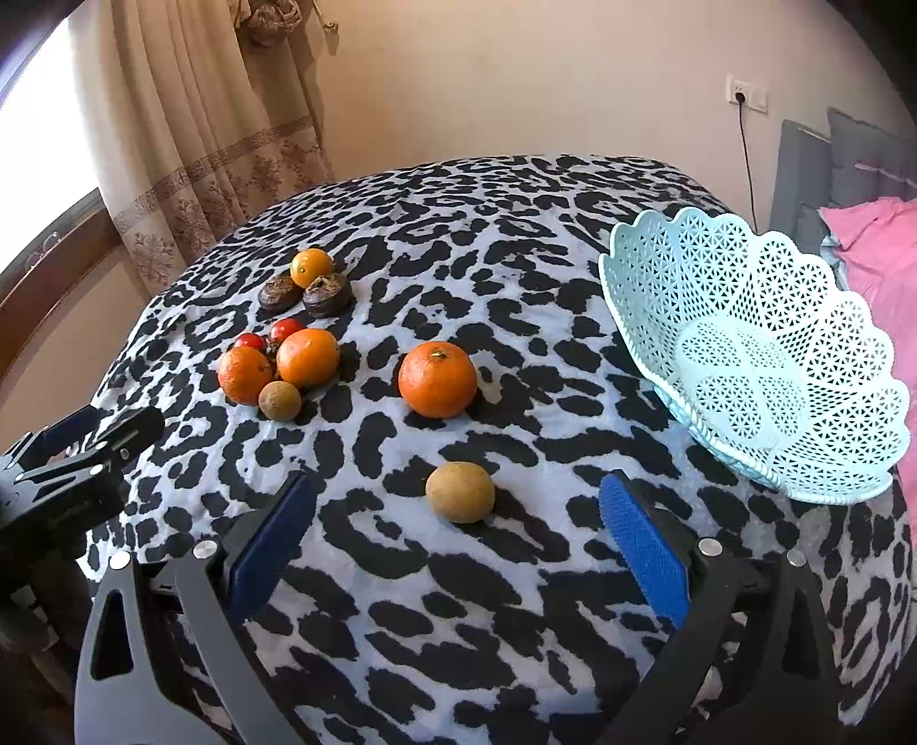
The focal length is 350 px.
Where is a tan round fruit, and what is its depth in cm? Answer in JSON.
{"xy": [459, 490], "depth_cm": 13.4}
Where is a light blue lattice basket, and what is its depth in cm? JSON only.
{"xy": [746, 309], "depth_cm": 18.8}
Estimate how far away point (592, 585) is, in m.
0.115
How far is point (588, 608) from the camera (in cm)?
10.8
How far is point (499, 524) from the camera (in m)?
0.142
